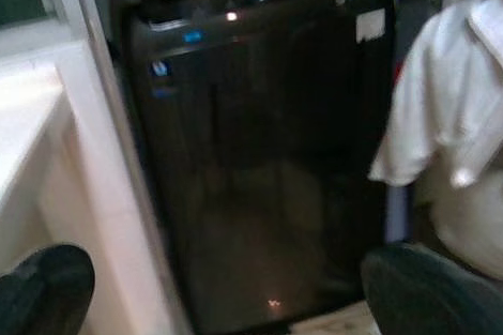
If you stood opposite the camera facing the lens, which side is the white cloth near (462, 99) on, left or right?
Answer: left
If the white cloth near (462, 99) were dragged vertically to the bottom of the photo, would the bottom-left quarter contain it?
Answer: no
